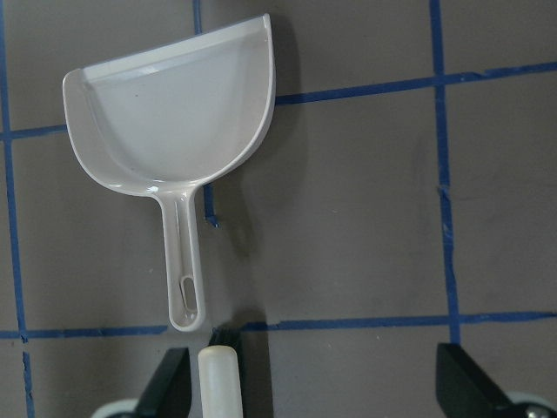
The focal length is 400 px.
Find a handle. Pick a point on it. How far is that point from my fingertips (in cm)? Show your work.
Where the fingertips would meet: pixel (310, 357), depth ~ 16.0 cm
Handle: pixel (186, 300), depth ~ 40.8 cm
Forward = object depth - fingertip depth = 40.8 - 16.0 = 24.8 cm
Right of the fingertips ~ -10.9 cm
Down from the fingertips ~ 3.5 cm
Distance = sqrt(forward**2 + right**2 + down**2) = sqrt(24.8**2 + (-10.9)**2 + 3.5**2) = 27.3 cm
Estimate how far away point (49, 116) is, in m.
0.471
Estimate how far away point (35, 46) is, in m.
0.470
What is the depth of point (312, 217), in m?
0.427
